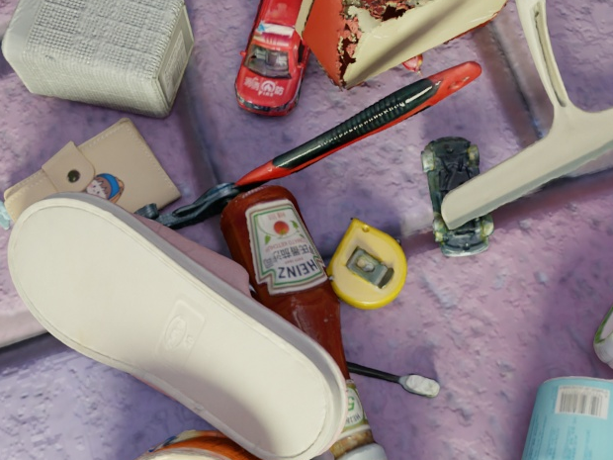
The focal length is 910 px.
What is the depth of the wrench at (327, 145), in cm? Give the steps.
Opposite edges: (159, 220), (481, 71)
True size across the view ≈ 24.9 cm
Apparent size = √((481 − 159)² + (220 − 71)²) = 355 px
Depth = focal length × true size ÷ apparent size = 910 × 24.9 ÷ 355 = 63.8 cm
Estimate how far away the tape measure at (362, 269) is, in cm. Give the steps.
Opposite edges: (387, 234), (350, 305)
True size across the view ≈ 5.8 cm
Apparent size = √((387 − 350)² + (305 − 234)²) = 80 px
Depth = focal length × true size ÷ apparent size = 910 × 5.8 ÷ 80 = 66.0 cm
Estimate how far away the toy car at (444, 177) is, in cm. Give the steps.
Opposite edges: (447, 136), (468, 256)
True size across the view ≈ 8.9 cm
Apparent size = √((468 − 447)² + (256 − 136)²) = 122 px
Depth = focal length × true size ÷ apparent size = 910 × 8.9 ÷ 122 = 66.4 cm
